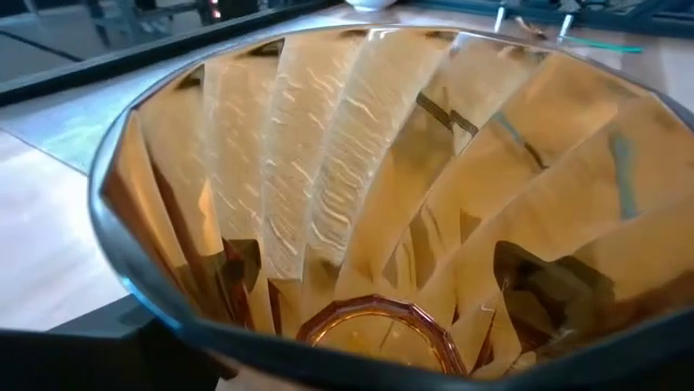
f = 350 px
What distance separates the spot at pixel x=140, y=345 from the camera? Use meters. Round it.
0.06 meters.
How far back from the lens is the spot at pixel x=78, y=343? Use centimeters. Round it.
4 centimeters.
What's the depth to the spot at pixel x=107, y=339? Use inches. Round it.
2 inches.
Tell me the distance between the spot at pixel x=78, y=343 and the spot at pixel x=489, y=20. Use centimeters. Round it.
73 centimeters.
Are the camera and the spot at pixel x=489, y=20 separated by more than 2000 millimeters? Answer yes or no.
No.
